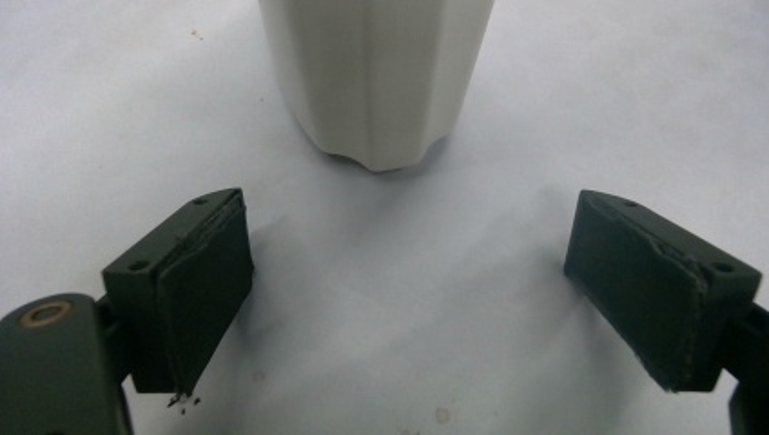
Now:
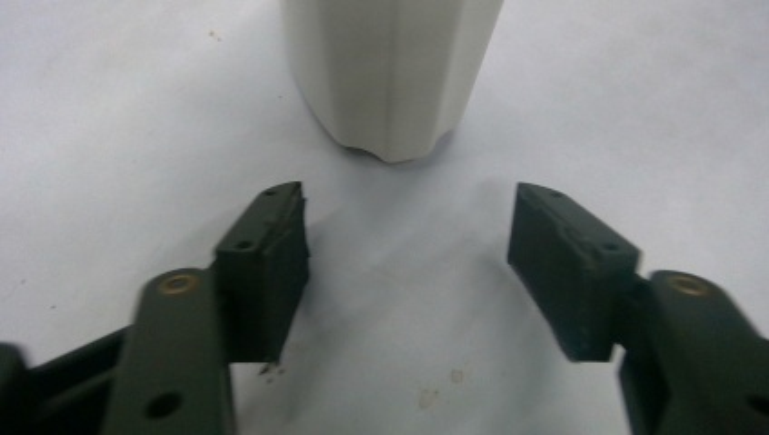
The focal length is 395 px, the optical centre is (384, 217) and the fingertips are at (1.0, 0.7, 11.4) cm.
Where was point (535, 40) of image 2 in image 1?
[540, 41]
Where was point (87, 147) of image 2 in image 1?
[53, 151]
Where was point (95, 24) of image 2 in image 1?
[72, 22]
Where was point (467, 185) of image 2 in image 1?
[463, 197]
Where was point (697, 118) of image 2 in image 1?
[721, 126]
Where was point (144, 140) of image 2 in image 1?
[113, 144]
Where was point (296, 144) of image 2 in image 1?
[275, 149]
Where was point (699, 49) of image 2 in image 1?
[721, 51]
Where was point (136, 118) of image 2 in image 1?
[108, 121]
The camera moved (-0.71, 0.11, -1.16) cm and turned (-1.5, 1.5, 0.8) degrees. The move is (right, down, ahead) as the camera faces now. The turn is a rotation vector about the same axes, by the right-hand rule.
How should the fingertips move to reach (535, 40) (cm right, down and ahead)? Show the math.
In image 1: (540, 41)
Lens distortion: small
Without the rotation = (540, 41) rotated by (1.5, -1.5, -0.8) degrees = (527, 28)
Parallax in y = 28 - 40 = -12 px
Pixels from centre = 28 - 217 = -189 px
Depth = (focal length * move down - pixels from centre * move ahead) / parallax = (395 * 0.11 - (-189) * (-1.16)) / (-12) = (43.45 - 219.24) / (-12) = -175.79 / (-12) = 14.6 cm
Right of the camera = (x - centre x) * depth / focal length = (535 - 384) * 14.6 / 395 = 5.6 cm
Down from the camera = (y - centre y) * depth / focal length = (40 - 217) * 14.6 / 395 = -6.5 cm
Offset = (right, down, depth) - fingertips = (5.6, -6.5, 14.6) - (1.0, 0.7, 11.4) = (4.6, -7.2, 3.2) cm
Between the fingers? no
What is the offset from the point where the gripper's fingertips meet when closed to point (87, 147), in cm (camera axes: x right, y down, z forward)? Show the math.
In image 1: (53, 151)
Lens distortion: small
Without the rotation = (53, 151) rotated by (1.5, -1.5, -0.8) degrees = (32, 144)
Parallax in x = 32 - 87 = -55 px
Pixels from centre = 32 - 384 = -352 px
Depth = (focal length * move right - pixels from centre * move ahead) / parallax = (395 * (-0.71) - (-352) * (-1.16)) / (-55) = (-280.45 - 408.32) / (-55) = -688.77 / (-55) = 12.5 cm
Right of the camera = (x - centre x) * depth / focal length = (87 - 384) * 12.5 / 395 = -9.4 cm
Down from the camera = (y - centre y) * depth / focal length = (147 - 217) * 12.5 / 395 = -2.2 cm
Offset = (right, down, depth) - fingertips = (-9.4, -2.2, 12.5) - (1.0, 0.7, 11.4) = (-10.4, -2.9, 1.1) cm
Between the fingers? no
